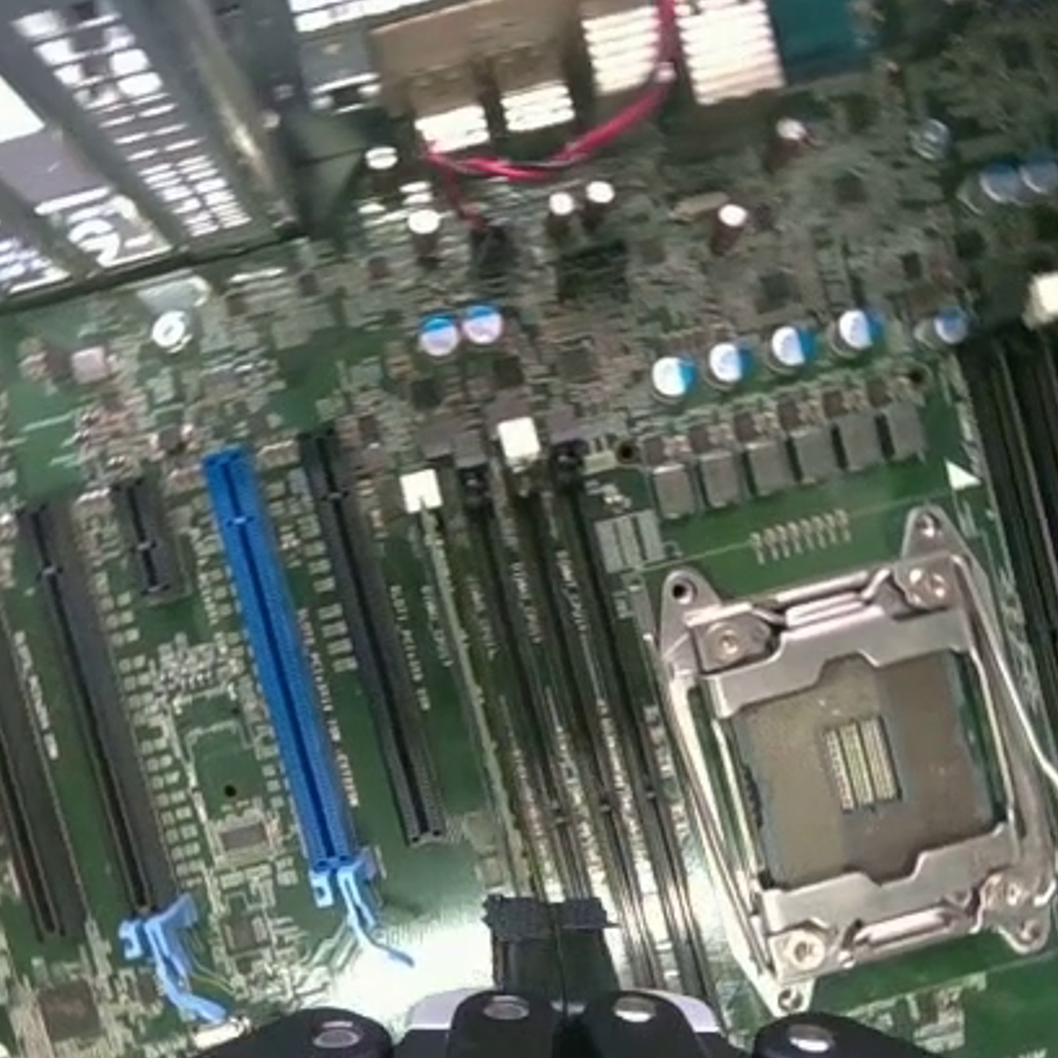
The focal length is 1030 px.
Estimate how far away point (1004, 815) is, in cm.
22.5
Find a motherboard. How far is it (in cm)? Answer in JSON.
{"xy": [678, 535], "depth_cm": 22.5}
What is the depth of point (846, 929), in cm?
22.3
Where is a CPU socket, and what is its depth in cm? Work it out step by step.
Pixel: (851, 729)
Edge pixels: (817, 580), (902, 949)
Span in pixels = √((902 - 817)² + (949 - 580)²) = 379 px
Actual span ≈ 8.3 cm
Distance = focal length × actual span / span in pixels = 1030 × 8.3 / 379 = 22.6 cm
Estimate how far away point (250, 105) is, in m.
0.176
